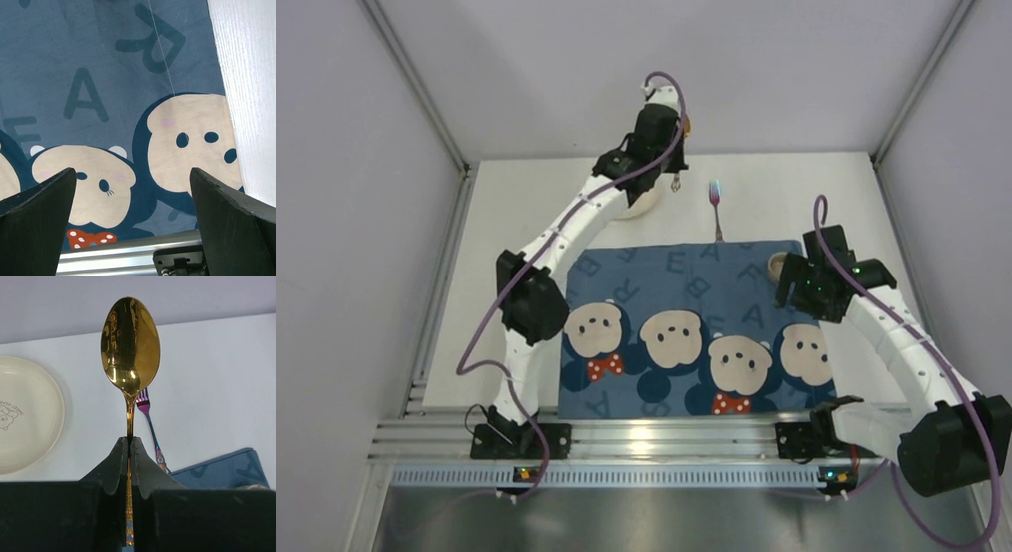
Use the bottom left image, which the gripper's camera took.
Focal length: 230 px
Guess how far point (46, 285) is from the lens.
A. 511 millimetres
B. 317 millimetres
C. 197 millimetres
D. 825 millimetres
B. 317 millimetres
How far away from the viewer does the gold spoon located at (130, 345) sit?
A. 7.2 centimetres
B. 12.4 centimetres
B. 12.4 centimetres
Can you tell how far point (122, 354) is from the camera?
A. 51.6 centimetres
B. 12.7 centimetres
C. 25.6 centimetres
B. 12.7 centimetres
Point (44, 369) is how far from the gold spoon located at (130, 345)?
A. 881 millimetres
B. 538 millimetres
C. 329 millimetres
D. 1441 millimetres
C. 329 millimetres
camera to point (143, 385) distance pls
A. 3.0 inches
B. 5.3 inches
B. 5.3 inches
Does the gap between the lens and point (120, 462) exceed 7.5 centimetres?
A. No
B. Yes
B. Yes
